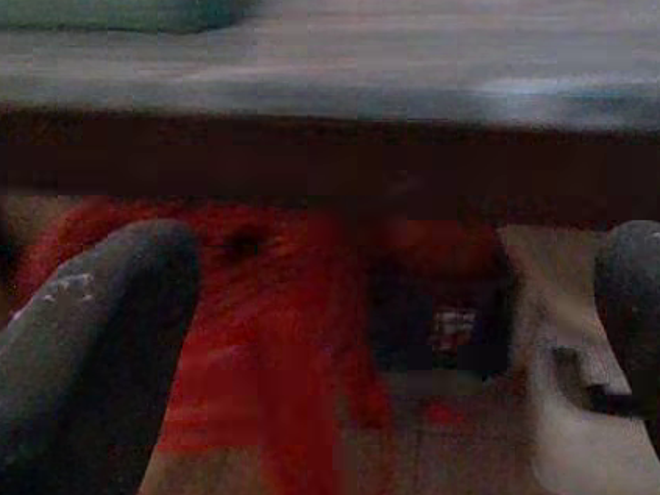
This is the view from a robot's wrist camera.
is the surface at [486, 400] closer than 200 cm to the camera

Yes.

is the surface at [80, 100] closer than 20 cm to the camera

No.

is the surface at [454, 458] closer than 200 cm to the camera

Yes.

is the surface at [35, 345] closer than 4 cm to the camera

No.

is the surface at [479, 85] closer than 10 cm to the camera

No.

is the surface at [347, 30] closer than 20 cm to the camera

No.

